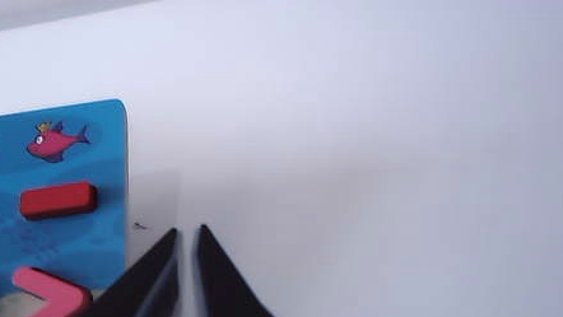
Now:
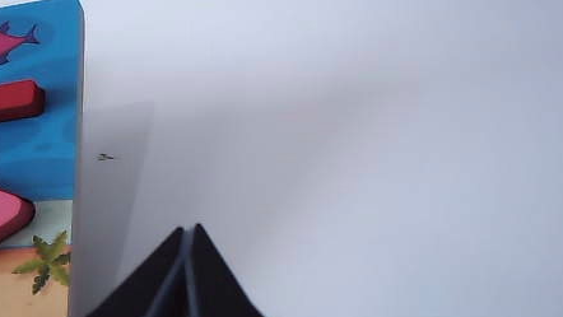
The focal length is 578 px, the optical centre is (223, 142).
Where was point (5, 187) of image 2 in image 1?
[69, 279]
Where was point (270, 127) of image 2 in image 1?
[282, 203]
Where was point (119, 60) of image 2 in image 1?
[143, 125]
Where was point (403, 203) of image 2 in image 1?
[398, 283]
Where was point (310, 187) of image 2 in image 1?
[318, 264]
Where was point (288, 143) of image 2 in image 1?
[298, 219]
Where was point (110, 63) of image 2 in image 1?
[135, 128]
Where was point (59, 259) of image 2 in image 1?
out of view
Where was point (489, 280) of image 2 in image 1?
out of view
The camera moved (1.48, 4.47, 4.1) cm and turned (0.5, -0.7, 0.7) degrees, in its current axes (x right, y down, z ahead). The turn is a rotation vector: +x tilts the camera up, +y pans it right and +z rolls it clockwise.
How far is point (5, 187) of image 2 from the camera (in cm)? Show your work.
Same point in image 1: (69, 279)
Lens distortion: small
With the camera's turn undone = (69, 279) rotated by (-0.5, 0.7, -0.7) degrees = (78, 286)
Shift in y = 286 − 187 = 99 px
Pixels from centre = 286 − 142 = 144 px
Depth = (focal length × move down − pixels from centre × move ahead) ÷ shift = (578 × 4.47 − 144 × 4.1) ÷ 99 = (2583.66 − 590.4) ÷ 99 = 1993.26 ÷ 99 = 20.1 cm
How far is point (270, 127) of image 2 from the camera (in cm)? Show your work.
Same point in image 1: (282, 203)
Lens distortion: small
With the camera's turn undone = (282, 203) rotated by (-0.5, 0.7, -0.7) degrees = (290, 207)
Shift in y = 207 − 127 = 80 px
Pixels from centre = 207 − 142 = 65 px
Depth = (focal length × move down − pixels from centre × move ahead) ÷ shift = (578 × 4.47 − 65 × 4.1) ÷ 80 = (2583.66 − 266.5) ÷ 80 = 2317.16 ÷ 80 = 29.0 cm
